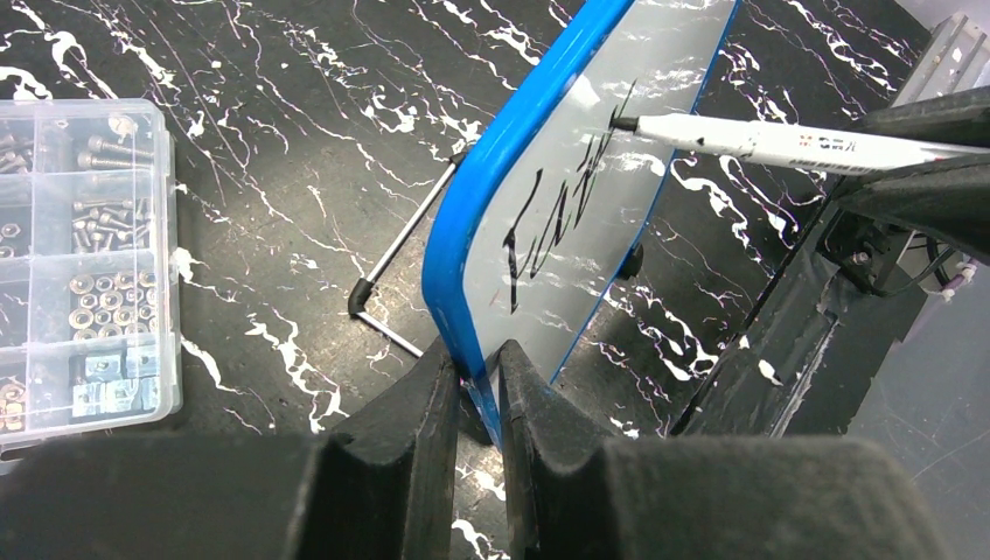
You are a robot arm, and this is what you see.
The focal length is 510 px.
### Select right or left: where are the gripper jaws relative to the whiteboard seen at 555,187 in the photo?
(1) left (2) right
1

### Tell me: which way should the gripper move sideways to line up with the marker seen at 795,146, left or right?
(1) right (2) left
1

